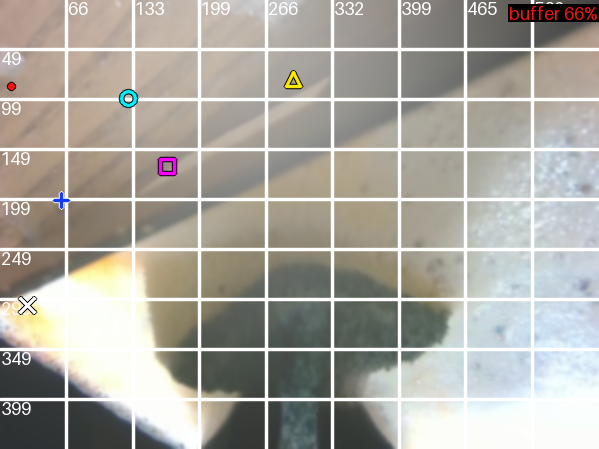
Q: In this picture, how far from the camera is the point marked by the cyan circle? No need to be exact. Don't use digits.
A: seven centimetres
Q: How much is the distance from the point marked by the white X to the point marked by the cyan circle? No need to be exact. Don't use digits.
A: seven centimetres
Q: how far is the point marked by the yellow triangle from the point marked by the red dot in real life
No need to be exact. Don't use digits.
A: five centimetres
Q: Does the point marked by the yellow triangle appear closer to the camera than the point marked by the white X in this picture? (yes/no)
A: yes
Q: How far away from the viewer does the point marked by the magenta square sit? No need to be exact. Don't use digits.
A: eight centimetres
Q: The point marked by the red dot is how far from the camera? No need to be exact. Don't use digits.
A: seven centimetres
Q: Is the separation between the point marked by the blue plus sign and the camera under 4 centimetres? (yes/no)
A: no
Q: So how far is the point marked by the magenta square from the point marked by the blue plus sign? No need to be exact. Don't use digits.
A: three centimetres
